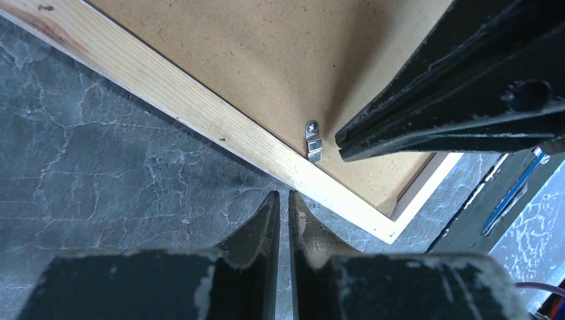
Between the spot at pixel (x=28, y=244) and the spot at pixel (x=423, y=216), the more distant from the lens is the spot at pixel (x=423, y=216).
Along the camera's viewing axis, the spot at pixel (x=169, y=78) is 9.9 cm out.
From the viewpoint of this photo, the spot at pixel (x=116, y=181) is 12.2 cm away.
